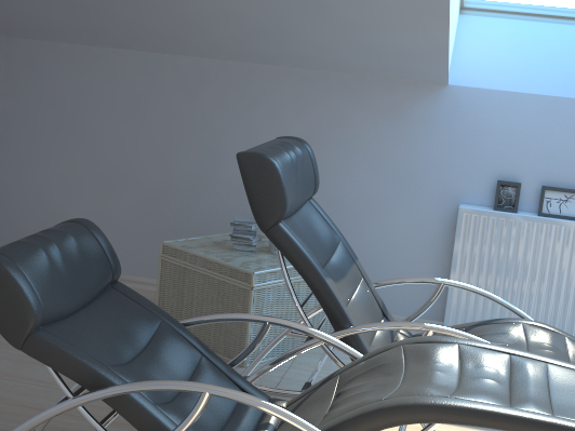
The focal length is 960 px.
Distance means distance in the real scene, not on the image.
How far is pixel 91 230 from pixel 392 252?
8.89 feet

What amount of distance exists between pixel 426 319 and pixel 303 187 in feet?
6.77

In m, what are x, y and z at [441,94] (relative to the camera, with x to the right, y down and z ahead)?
(0.92, -0.72, 5.71)

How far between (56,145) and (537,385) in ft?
13.5

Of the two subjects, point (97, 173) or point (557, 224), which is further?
point (97, 173)

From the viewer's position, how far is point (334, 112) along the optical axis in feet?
19.3

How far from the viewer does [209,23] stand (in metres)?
5.53

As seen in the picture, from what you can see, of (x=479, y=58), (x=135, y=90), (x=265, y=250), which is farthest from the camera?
(x=135, y=90)

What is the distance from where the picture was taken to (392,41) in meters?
5.32

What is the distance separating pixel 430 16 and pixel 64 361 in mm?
2860

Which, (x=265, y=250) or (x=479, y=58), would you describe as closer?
(x=265, y=250)

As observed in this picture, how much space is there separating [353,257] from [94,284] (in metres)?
1.36

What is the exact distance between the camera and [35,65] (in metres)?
6.25

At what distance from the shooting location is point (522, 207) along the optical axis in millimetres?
5723

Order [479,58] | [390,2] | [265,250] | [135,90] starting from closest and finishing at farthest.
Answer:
[390,2] < [265,250] < [479,58] < [135,90]

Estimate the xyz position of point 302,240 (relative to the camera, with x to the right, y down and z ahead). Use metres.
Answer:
(0.06, 0.10, 3.92)

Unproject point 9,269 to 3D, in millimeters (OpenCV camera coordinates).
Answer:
(-864, 168, 3007)

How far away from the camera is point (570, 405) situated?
2.94 metres

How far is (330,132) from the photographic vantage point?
590cm

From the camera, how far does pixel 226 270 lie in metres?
5.02

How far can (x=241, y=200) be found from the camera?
6.10 m

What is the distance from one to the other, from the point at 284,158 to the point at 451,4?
5.12ft
